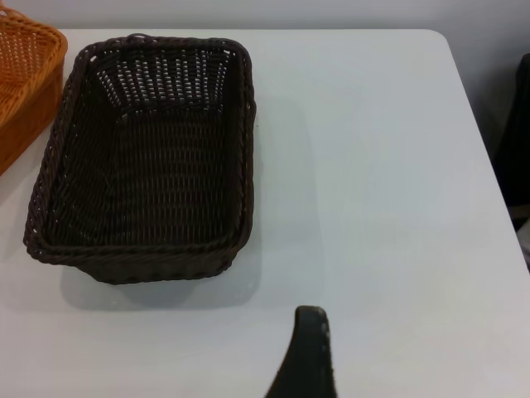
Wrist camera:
Width of the black basket at (145,158) greater than 13 cm? (yes/no)
Answer: Yes
please estimate depth for the black basket at (145,158)
[centimetres]
Answer: Approximately 57.8 cm
